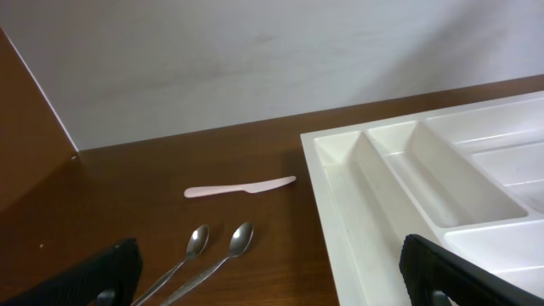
<question>So in this frame, is the pale plastic knife at [195, 191] off to the right or the left of the gripper?</question>
<answer>left</answer>
<question>Would you say my fingertips are to the right of the spoon at [242, 235]?</question>
<answer>yes</answer>
